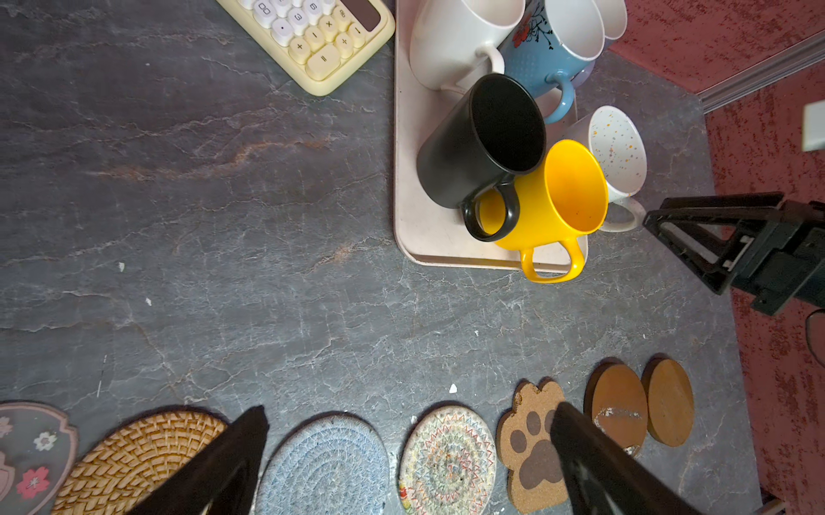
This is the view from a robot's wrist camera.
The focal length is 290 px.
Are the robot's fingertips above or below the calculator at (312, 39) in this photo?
below
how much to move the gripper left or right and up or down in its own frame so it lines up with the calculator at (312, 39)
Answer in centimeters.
8.3 cm to the left, 13.3 cm up
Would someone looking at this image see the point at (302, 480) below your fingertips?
yes
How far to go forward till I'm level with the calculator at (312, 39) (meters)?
0.254 m
